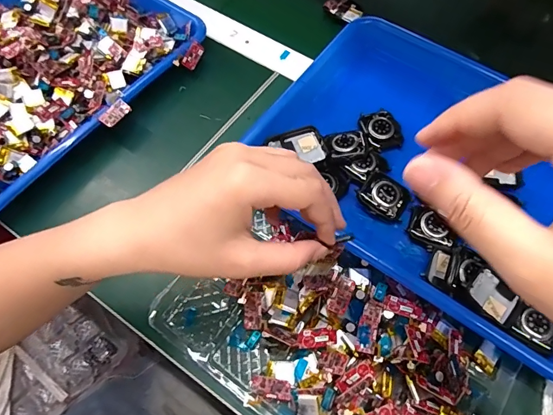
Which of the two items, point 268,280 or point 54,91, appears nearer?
point 268,280

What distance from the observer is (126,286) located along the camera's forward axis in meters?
0.342

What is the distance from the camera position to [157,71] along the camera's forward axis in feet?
1.431

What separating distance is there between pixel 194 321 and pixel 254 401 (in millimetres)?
81

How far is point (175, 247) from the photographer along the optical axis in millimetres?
220

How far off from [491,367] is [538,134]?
9.91 inches

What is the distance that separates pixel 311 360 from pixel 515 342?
0.159 meters

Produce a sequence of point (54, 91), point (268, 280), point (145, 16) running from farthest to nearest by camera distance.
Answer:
point (145, 16), point (54, 91), point (268, 280)

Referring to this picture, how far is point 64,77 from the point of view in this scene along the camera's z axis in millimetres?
437

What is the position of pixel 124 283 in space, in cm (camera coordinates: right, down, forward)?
(-12.2, 6.2, 34.2)

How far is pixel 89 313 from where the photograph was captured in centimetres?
87.9

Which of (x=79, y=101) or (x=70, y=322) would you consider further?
(x=70, y=322)

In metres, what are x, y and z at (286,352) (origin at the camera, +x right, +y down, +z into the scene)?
(0.009, 0.113, 0.320)

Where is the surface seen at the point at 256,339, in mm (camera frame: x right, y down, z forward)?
(-15, 106, 331)

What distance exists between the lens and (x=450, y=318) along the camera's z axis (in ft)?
1.053

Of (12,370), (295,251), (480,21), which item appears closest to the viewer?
(295,251)

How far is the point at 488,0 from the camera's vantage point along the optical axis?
3.138 ft

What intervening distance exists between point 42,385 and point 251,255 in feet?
2.675

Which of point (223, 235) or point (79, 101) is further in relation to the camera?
point (79, 101)

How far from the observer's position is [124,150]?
0.445 meters

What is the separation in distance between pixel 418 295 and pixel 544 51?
3.259 feet

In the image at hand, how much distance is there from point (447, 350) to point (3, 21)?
0.566 metres

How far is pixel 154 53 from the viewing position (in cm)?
44.8
